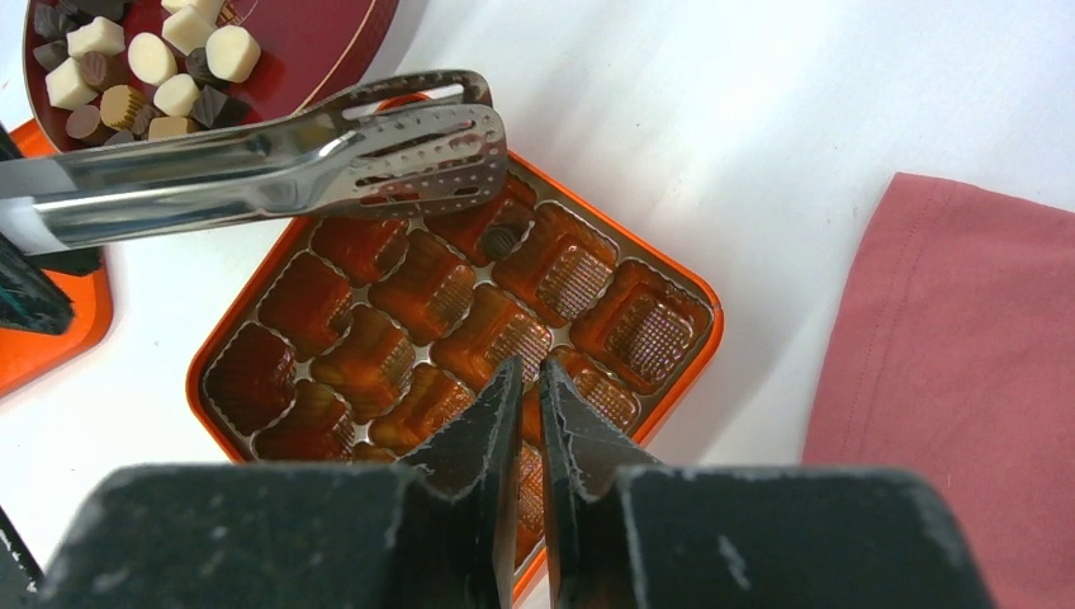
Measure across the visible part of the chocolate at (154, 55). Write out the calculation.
Actual size ≈ 2.9 cm
Edge pixels: (133, 73), (167, 46)
Size in the image = √((167 − 133)² + (73 − 46)²) = 43 px
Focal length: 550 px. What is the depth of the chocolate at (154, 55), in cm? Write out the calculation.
Depth = focal length × actual size / size in the image = 550 × 2.9 / 43 = 37.1 cm
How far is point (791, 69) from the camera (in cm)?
26.0
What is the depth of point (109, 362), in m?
0.349
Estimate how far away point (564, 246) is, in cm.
26.2
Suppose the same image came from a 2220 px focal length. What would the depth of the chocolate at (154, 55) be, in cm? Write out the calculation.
Depth = focal length × actual size / size in the image = 2220 × 2.9 / 43 = 149.7 cm
